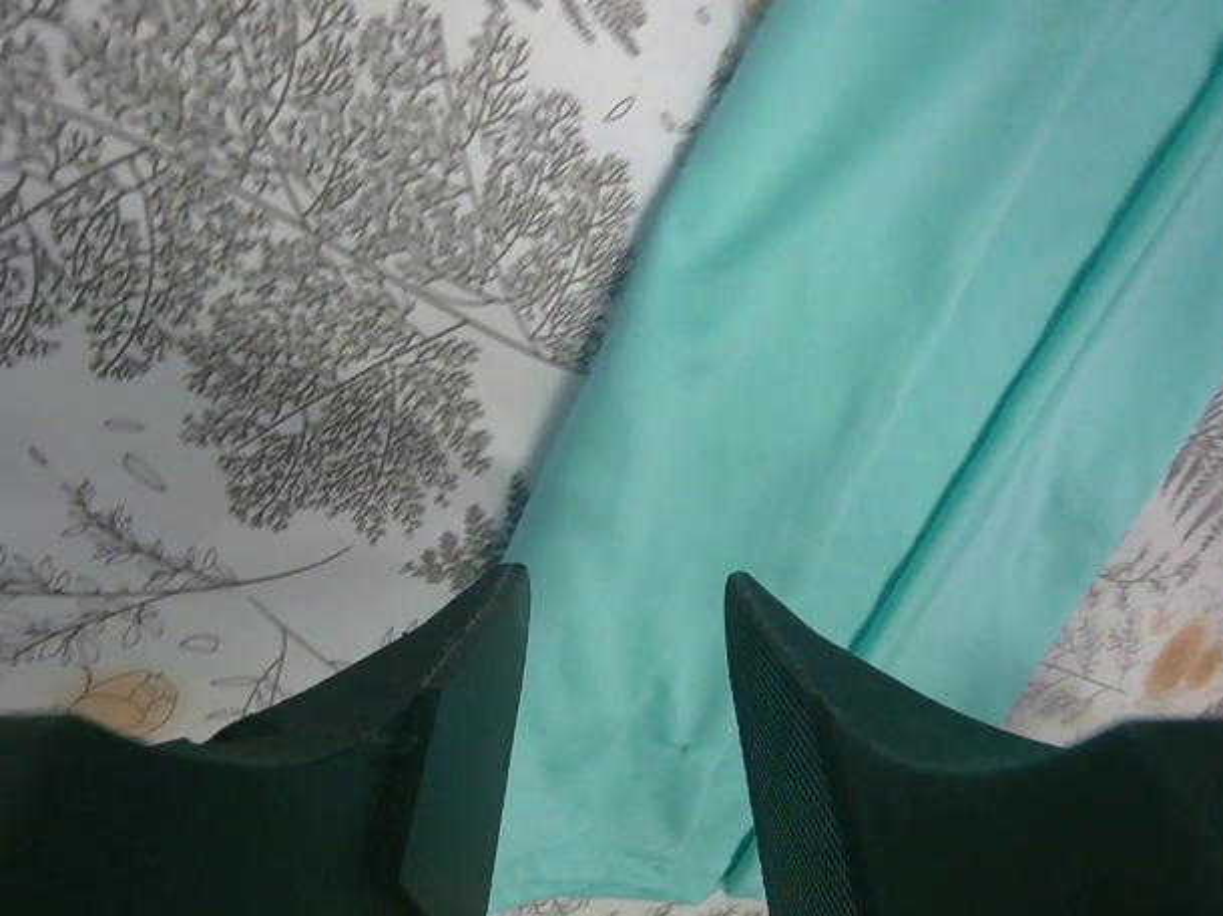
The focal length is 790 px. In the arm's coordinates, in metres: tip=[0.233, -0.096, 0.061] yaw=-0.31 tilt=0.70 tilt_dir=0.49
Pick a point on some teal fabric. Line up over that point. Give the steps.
Teal fabric: at (960, 260)
Spot straight below the gripper: (530, 505)
Offset right in the image ≈ 0.132 m
Offset up in the image ≈ 0.049 m
Image right, in the arm's axes = (cos(yaw), sin(yaw)) = (cos(-0.31), sin(-0.31)) = (0.952, -0.305)
Image up, in the arm's axes = (-sin(yaw), cos(yaw)) = (0.305, 0.952)
Move = offset right × image right + offset up × image up = 0.132 × (0.952, -0.305) + 0.049 × (0.305, 0.952) = (0.141, 0.006) m
Target = tip + move = (0.233, -0.096) + (0.141, 0.006) = (0.374, -0.090) m
Length of the move = √(0.141² + 0.006²) = 0.141 m
Already lined up (within 0.02 m)? 0.141 ≥ 0.02, so no
